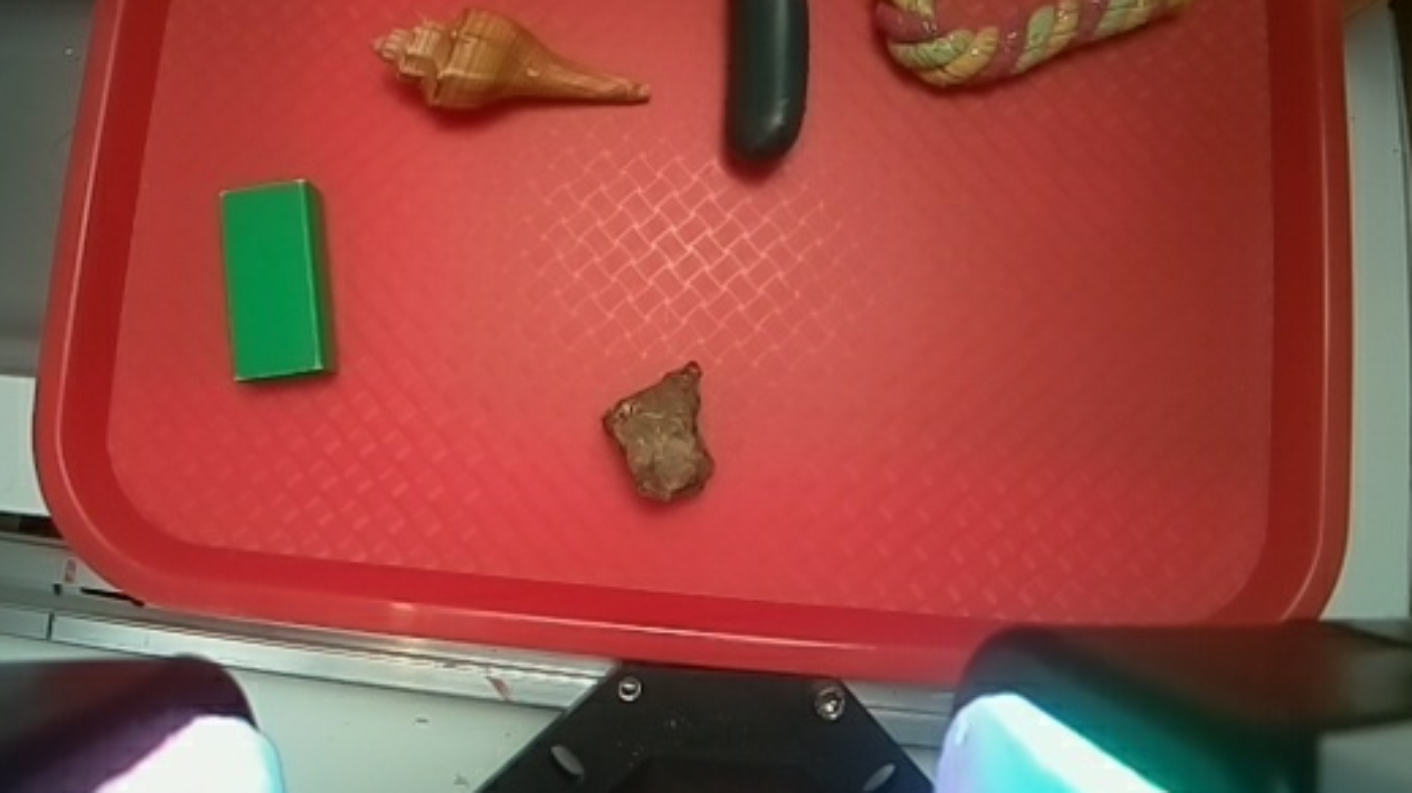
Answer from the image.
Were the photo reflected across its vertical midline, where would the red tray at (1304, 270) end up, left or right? Left.
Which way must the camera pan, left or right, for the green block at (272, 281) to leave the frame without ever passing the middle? Right.
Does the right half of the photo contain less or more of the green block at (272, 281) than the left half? Less.
